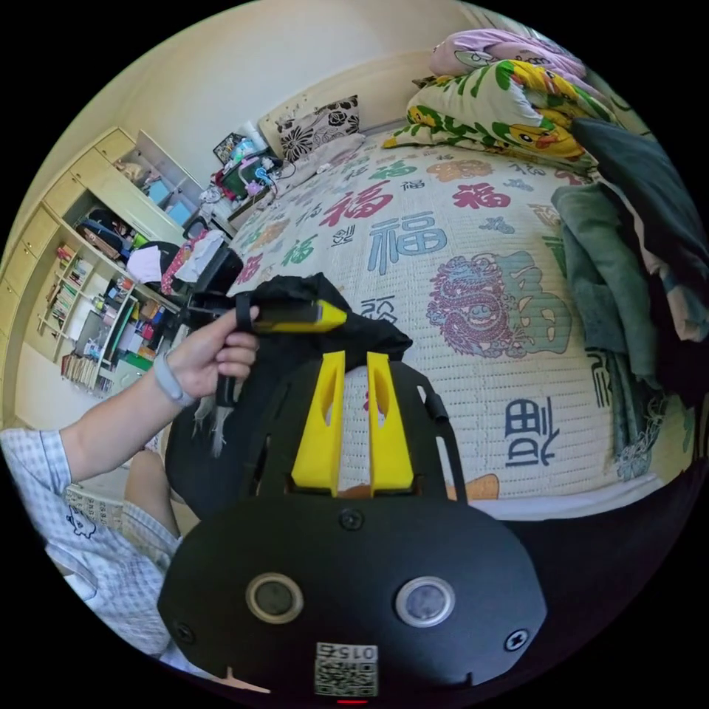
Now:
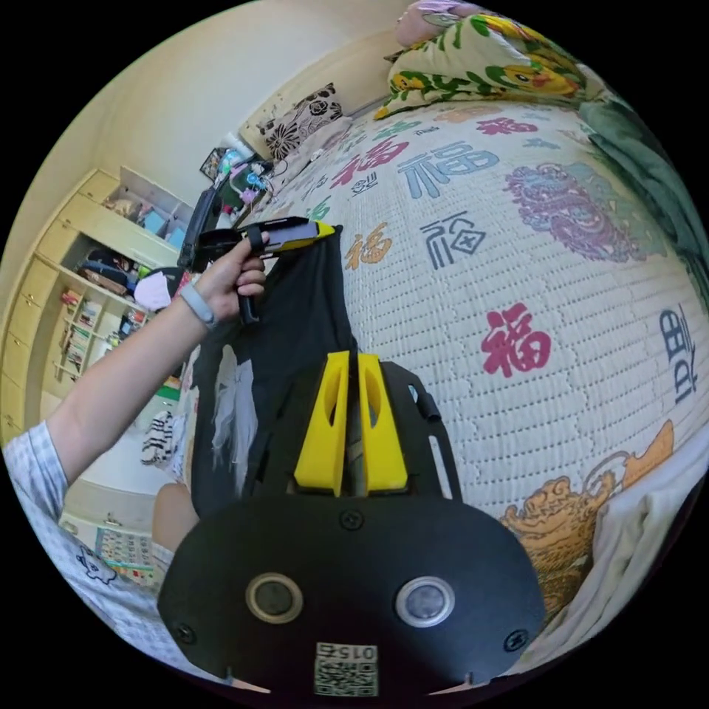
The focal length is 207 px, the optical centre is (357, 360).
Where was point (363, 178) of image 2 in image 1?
[345, 228]
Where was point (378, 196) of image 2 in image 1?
[347, 256]
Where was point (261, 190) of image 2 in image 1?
[267, 186]
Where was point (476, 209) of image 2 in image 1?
[401, 296]
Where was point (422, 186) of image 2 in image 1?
[378, 259]
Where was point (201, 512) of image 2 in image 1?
[173, 481]
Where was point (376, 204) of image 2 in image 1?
[343, 265]
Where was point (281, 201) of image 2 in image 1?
[280, 210]
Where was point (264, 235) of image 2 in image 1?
moved
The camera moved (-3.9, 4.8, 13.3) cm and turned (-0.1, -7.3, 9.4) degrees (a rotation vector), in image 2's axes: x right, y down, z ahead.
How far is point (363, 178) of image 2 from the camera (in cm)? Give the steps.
Match in image 1: (345, 228)
Lens distortion: too large to triangulate
Estimated depth ≈ 33.8 cm
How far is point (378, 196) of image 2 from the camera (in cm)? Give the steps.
Match in image 1: (347, 256)
Lens distortion: too large to triangulate
Estimated depth ≈ 27.8 cm
